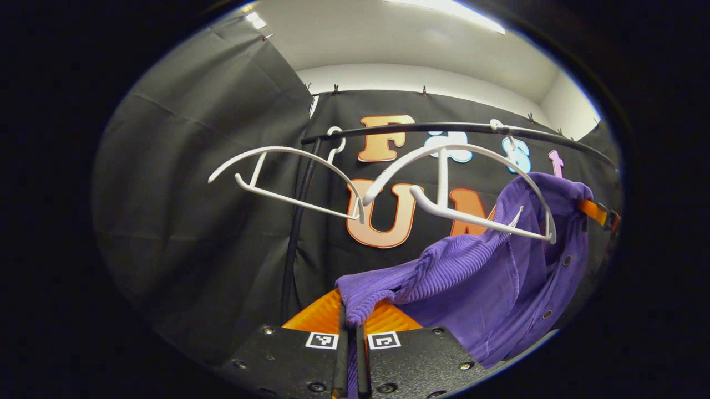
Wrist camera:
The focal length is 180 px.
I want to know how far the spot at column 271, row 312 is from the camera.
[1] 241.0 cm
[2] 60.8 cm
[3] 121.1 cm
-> 2
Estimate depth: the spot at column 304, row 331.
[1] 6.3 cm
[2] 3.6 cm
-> 1
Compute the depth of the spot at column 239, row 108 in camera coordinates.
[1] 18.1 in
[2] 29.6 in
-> 1
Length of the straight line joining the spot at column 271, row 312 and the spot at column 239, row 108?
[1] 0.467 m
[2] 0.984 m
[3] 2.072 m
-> 2
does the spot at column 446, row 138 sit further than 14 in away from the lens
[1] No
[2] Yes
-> 2
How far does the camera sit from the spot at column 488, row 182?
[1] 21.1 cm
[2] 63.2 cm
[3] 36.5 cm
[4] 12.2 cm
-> 2
